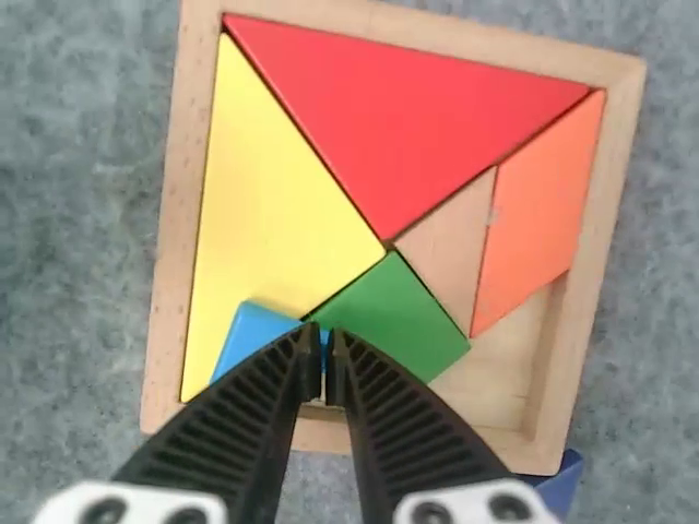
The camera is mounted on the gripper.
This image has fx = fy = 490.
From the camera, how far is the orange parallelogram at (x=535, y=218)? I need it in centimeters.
13.9 cm
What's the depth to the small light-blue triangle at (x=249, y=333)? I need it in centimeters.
12.7 cm
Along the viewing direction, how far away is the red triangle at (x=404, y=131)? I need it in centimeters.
13.3 cm
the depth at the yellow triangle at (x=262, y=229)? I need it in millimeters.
134 mm
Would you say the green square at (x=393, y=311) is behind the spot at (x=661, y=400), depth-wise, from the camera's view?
no
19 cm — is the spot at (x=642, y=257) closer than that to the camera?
yes
